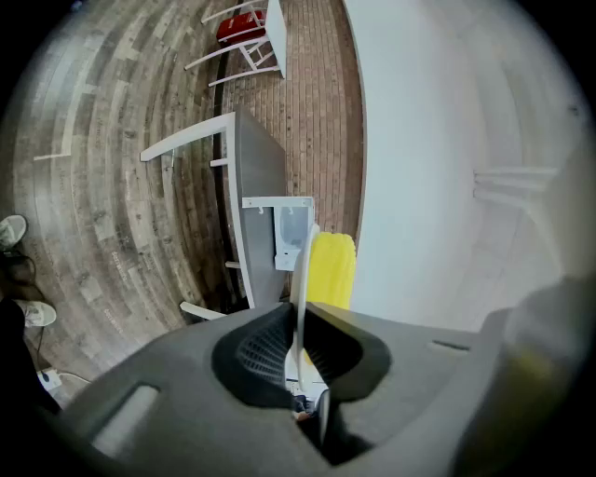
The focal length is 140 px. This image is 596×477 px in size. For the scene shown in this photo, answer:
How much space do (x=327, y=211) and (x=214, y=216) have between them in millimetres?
1158

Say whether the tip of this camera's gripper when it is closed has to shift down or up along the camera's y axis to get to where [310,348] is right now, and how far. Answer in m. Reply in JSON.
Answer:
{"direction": "down", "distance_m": 0.035}

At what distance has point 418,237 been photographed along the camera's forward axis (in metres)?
1.097

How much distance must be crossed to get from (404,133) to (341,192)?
0.759 metres

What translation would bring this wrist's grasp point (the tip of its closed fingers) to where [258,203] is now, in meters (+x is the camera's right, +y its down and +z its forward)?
(-0.144, -0.167, 0.355)

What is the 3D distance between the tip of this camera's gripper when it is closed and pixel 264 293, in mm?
751

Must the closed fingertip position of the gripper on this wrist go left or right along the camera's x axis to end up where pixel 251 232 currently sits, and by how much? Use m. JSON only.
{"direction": "left", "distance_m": 0.212}

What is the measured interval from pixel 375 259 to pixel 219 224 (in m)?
1.663

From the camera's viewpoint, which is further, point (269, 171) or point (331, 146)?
point (331, 146)

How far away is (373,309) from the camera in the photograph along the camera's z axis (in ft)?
4.725

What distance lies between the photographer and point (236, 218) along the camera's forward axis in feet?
1.688

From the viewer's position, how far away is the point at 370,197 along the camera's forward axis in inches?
41.66

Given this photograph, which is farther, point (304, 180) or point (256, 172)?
point (304, 180)

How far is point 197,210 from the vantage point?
3.664 ft

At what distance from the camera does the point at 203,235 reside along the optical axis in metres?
1.218

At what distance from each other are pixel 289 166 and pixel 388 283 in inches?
60.69

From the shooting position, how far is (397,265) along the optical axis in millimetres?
1218

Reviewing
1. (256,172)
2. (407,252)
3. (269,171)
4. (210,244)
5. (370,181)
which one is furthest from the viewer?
(210,244)

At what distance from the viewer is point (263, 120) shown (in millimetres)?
1058

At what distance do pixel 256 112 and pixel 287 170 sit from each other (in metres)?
0.666

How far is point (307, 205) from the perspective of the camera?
1.477 feet

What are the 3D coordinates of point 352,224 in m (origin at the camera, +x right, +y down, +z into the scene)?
(0.512, -0.120, 1.275)

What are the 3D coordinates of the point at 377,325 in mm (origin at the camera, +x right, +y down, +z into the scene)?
(44, 49, 64)

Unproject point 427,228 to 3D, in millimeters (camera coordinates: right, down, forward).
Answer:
(1233, -76, 1057)

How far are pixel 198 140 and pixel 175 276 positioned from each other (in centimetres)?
120.2

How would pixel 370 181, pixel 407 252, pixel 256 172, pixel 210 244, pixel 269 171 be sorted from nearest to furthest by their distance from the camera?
pixel 256 172, pixel 269 171, pixel 370 181, pixel 407 252, pixel 210 244

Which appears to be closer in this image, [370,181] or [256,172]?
[256,172]
